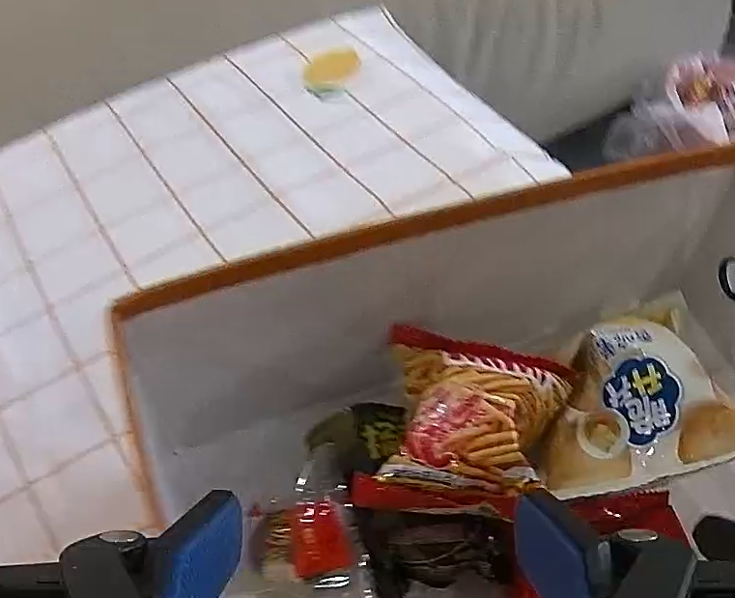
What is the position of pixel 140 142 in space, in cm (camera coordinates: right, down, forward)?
(-15.2, -10.6, 46.0)

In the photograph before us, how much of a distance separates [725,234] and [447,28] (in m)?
0.424

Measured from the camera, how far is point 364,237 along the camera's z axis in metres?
0.256

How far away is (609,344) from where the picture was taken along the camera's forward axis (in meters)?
0.291

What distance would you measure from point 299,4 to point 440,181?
0.249 m

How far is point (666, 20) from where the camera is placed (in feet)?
2.755

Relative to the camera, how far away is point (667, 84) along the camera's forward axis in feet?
2.685

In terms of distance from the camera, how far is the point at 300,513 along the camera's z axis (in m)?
0.259

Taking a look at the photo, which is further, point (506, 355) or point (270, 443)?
point (270, 443)

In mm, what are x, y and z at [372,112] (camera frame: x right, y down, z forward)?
(3, -128, 485)

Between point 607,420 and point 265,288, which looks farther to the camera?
point 607,420

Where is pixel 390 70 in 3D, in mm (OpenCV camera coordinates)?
(17, -171, 520)

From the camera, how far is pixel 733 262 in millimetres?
338

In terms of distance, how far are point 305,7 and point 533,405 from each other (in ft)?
1.444

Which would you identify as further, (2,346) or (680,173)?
(2,346)

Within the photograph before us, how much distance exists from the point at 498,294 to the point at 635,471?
3.89 inches

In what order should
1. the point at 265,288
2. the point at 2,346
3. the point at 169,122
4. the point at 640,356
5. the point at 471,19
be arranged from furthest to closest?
the point at 471,19 > the point at 169,122 > the point at 2,346 > the point at 640,356 > the point at 265,288

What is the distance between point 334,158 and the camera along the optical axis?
1.485ft

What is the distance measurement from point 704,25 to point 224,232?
2.684 ft

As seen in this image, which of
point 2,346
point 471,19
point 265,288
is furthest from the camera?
point 471,19

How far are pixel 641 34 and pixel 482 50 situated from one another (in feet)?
0.871

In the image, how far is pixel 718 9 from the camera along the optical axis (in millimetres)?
892

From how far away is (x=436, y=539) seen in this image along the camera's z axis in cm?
26.7
